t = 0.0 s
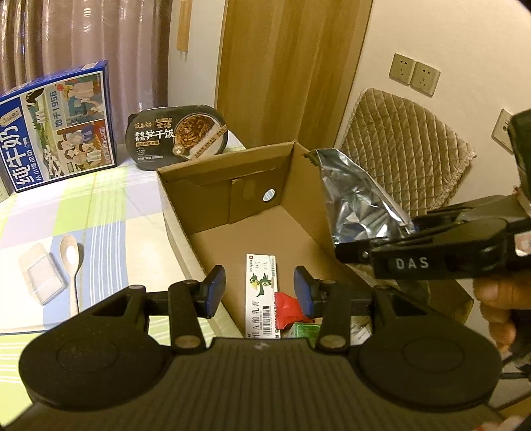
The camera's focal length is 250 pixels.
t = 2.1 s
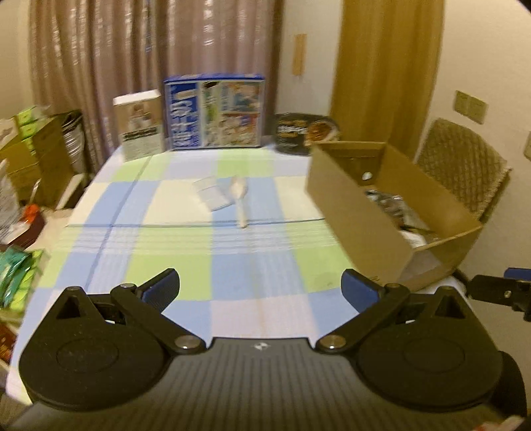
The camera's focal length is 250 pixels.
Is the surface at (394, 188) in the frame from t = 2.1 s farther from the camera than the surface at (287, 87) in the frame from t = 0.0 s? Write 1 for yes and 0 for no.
0
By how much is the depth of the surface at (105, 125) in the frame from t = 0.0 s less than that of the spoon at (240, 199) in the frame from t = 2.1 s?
146 mm.
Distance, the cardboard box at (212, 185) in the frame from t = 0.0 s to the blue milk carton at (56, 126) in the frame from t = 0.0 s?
~357 mm.
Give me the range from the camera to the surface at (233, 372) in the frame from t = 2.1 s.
~50 mm.
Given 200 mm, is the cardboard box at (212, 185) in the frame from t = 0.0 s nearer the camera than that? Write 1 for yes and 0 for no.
0
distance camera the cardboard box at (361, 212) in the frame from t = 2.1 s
~366 mm.
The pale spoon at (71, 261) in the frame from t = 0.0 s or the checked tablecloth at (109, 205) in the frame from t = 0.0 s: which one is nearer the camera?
The pale spoon.
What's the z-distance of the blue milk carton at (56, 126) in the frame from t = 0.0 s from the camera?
~335 mm.
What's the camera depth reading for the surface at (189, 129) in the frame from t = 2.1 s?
~683 mm.
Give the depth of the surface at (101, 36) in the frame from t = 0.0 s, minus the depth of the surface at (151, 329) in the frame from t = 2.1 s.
747 mm.
